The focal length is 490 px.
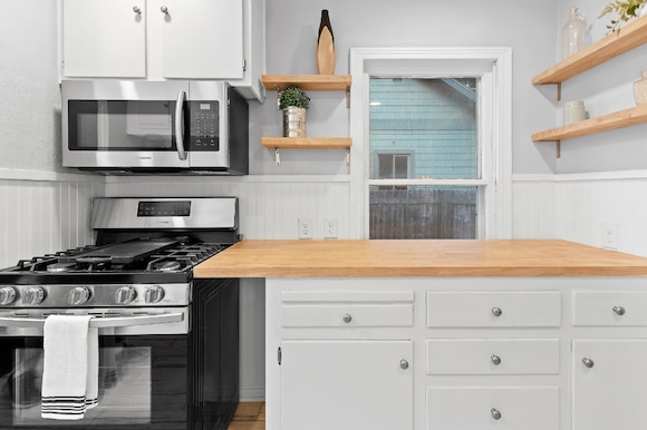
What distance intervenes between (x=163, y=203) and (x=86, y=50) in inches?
30.5

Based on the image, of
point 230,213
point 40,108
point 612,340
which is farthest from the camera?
point 230,213

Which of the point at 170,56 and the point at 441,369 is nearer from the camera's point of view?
the point at 441,369

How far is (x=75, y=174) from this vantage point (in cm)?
226

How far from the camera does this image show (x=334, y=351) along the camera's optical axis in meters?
1.70

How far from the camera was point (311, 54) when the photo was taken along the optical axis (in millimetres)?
2558

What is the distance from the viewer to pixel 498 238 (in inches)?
102

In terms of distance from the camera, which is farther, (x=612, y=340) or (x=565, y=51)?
(x=565, y=51)

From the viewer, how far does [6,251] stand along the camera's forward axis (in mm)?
1757

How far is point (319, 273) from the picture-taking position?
1699mm

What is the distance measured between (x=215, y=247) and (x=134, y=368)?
77 cm

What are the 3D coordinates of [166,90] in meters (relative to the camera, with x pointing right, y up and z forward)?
(-0.67, 0.53, 2.09)

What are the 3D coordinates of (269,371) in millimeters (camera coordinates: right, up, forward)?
(-190, -550, 1728)

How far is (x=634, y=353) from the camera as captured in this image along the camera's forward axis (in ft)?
5.52

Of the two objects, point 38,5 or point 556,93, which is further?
point 556,93

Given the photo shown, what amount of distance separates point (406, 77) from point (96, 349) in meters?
2.00

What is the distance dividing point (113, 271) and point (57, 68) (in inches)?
40.4

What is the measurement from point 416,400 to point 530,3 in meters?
2.11

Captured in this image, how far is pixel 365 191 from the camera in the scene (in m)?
2.60

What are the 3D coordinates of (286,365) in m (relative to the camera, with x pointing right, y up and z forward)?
(-0.13, -0.53, 1.71)

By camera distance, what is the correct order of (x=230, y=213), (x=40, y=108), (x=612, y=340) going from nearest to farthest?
(x=612, y=340) < (x=40, y=108) < (x=230, y=213)

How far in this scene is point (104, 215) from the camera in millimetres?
2420

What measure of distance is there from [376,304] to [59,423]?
3.59 feet
